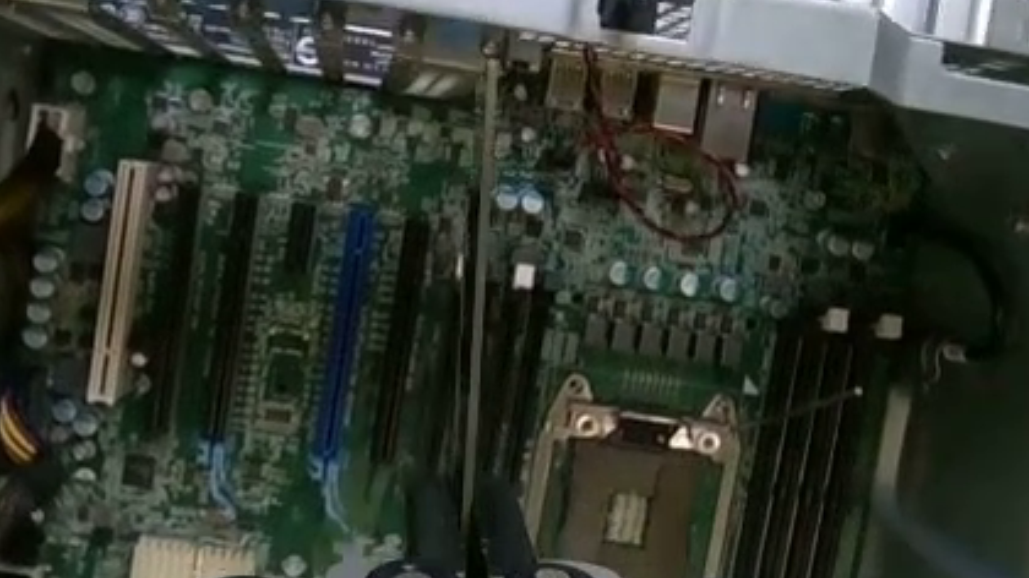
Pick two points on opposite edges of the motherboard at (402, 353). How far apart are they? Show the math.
Real size ~ 32.2 cm
Endpoints: (20, 353), (885, 353)
Apparent size = 885 - 20 = 865 px
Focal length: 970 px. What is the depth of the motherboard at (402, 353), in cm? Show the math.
Depth = focal length * real size / apparent size = 970 * 32.2 / 865 = 36.1 cm
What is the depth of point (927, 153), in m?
0.30
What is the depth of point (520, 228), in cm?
35.4
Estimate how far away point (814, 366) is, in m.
0.36
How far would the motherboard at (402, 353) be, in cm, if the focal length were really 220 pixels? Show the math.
Depth = focal length * real size / apparent size = 220 * 32.2 / 865 = 8.2 cm
